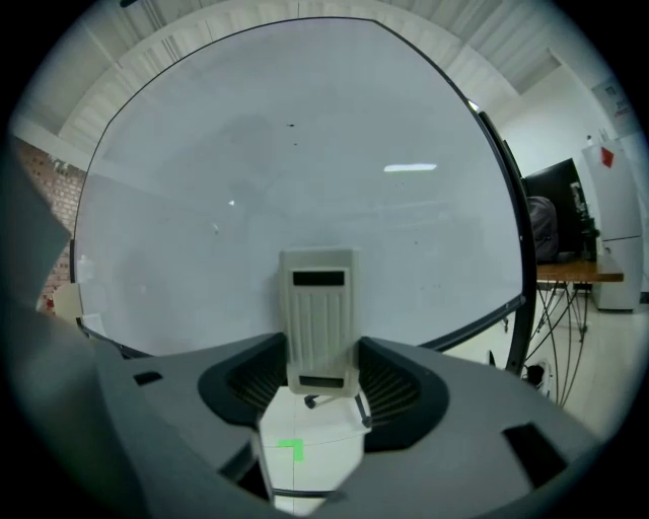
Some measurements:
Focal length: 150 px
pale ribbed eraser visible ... yes
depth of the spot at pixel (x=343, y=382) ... 9.4 centimetres
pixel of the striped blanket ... not visible
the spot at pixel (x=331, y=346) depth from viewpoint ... 9.5 centimetres
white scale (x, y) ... white scale not visible
